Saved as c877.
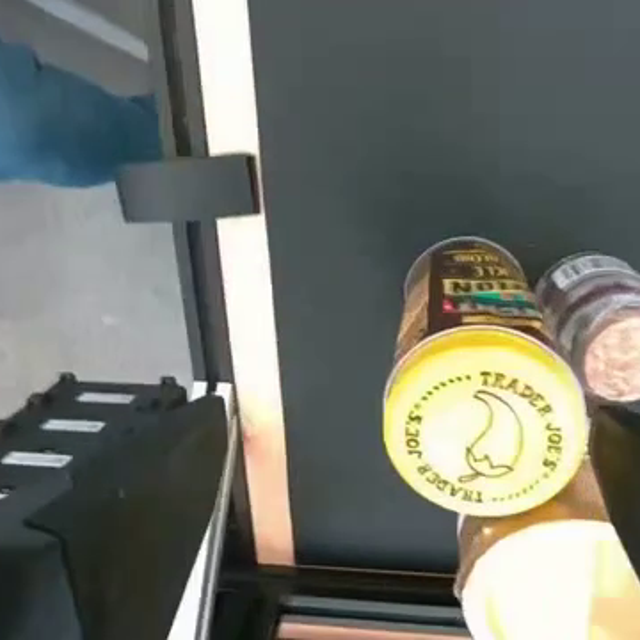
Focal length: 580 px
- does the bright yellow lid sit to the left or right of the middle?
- Right.
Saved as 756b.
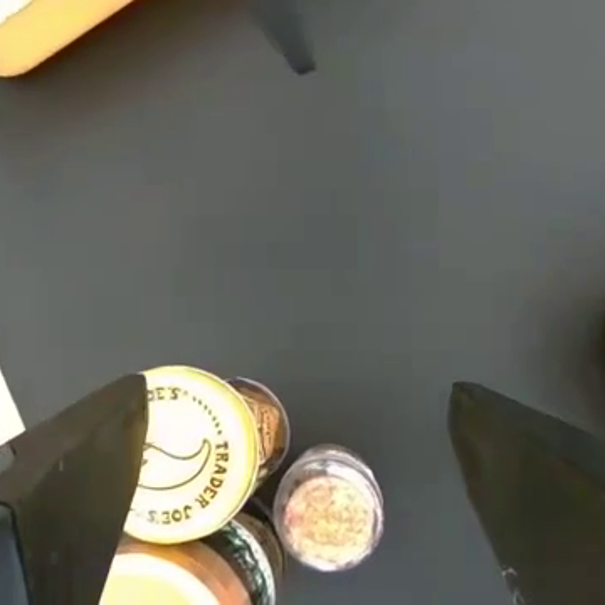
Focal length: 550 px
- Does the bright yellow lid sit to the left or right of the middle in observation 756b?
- Left.
